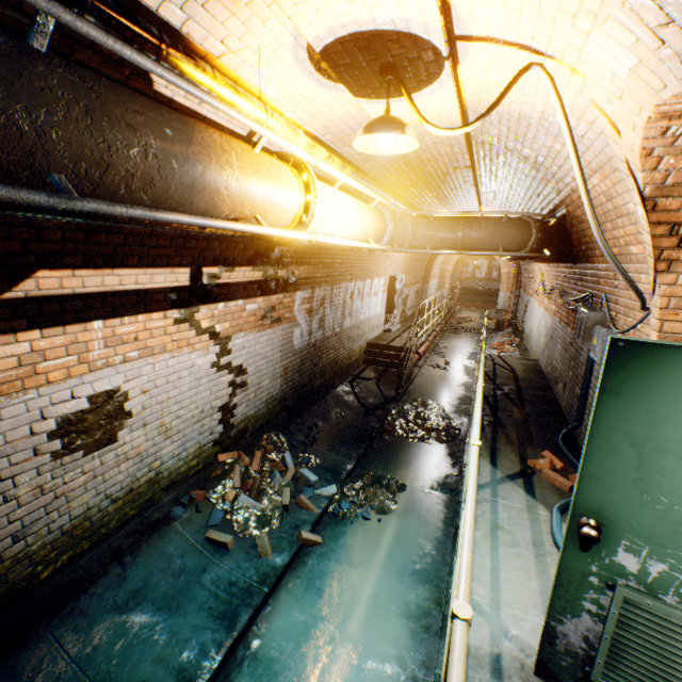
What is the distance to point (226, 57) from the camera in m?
2.25

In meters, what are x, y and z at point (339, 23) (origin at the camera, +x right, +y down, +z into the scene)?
(-0.01, -1.84, 1.97)

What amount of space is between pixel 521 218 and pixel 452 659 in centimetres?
485

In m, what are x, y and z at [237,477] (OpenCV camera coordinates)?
(-1.38, 1.82, 4.53)

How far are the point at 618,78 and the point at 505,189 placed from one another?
462 cm

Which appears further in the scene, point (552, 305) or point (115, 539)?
point (552, 305)

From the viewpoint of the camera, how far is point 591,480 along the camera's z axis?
1.73 meters

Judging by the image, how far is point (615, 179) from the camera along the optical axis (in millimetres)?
2799

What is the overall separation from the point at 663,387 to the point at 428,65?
7.94ft

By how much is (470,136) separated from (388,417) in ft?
17.6

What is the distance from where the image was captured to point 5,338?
2398mm

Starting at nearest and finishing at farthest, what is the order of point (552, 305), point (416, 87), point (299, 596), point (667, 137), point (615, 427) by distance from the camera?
point (615, 427) < point (667, 137) < point (416, 87) < point (299, 596) < point (552, 305)

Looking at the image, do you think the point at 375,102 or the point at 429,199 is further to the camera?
the point at 429,199

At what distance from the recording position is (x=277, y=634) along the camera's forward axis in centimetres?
317

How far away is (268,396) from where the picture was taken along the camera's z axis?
5672 millimetres

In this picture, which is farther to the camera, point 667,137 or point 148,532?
point 148,532

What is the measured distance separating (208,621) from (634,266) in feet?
17.0

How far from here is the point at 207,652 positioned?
2.89 meters

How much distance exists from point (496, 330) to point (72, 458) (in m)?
16.9

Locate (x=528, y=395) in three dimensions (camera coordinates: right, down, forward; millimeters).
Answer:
(3580, 1050, 6527)

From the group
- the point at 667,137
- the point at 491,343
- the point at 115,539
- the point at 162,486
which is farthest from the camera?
the point at 491,343

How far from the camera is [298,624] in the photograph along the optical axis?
10.7 ft

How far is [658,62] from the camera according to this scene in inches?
56.9
